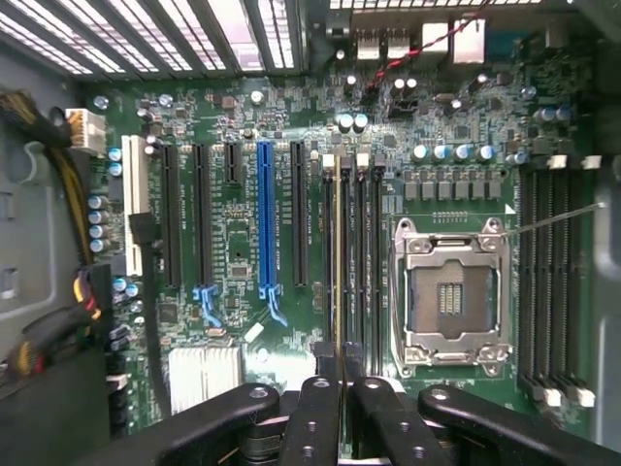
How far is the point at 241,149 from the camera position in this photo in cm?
24.3

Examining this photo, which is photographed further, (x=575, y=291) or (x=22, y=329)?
(x=575, y=291)

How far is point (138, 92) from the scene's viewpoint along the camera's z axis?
0.798 ft

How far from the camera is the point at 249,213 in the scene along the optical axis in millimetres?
246

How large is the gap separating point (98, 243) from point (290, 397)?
0.189 meters

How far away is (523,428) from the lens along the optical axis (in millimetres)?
85

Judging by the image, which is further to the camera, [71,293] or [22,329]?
[71,293]

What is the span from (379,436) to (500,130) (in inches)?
8.66

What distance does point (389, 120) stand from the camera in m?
0.241

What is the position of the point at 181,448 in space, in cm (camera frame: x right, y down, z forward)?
(-2.6, 4.3, 7.8)

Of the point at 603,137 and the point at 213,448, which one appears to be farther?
the point at 603,137

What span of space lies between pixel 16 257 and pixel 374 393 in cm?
19.5

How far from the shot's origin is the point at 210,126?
0.243 metres

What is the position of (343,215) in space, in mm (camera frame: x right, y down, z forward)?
(22, -14, 242)

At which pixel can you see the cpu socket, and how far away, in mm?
[452, 295], 243 mm

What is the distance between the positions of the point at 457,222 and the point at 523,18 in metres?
0.120

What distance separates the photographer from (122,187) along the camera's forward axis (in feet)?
0.791

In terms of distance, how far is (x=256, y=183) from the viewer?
9.62 inches

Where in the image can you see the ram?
[337, 262]
